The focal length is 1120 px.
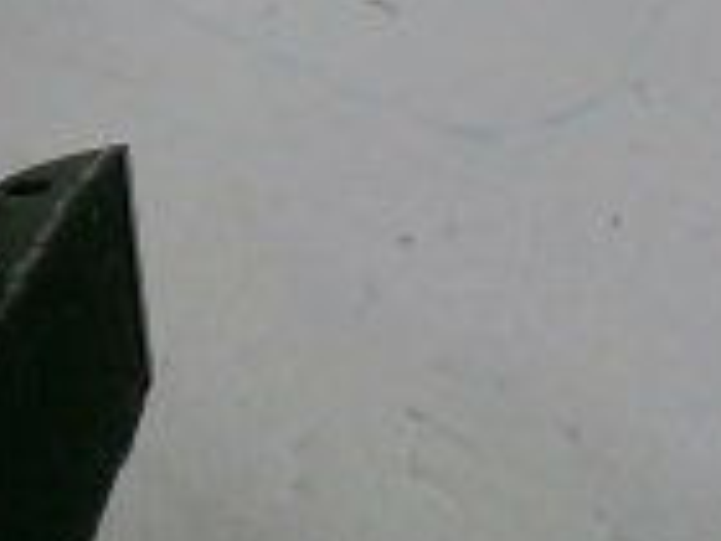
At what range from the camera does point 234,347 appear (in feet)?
0.63

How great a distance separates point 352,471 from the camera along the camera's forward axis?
0.18 metres

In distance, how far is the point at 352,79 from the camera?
0.24 meters

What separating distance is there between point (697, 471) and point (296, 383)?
0.221 ft

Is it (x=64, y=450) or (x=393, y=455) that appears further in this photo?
(x=393, y=455)

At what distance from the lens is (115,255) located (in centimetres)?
11.2

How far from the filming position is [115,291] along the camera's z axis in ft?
0.36

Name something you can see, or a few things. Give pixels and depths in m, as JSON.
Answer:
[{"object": "white table mat", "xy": [548, 54], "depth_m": 0.250}]

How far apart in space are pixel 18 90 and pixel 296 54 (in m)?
0.06

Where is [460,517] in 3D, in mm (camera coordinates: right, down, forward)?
(16, 38, 172)

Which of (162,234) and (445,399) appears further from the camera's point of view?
(162,234)

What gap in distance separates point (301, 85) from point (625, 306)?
0.276ft

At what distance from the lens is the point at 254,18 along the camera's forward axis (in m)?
0.25

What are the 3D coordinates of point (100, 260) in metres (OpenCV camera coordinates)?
(-0.024, -0.001, 0.105)

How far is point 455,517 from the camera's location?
0.565ft

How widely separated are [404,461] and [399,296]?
34mm

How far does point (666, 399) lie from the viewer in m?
0.19
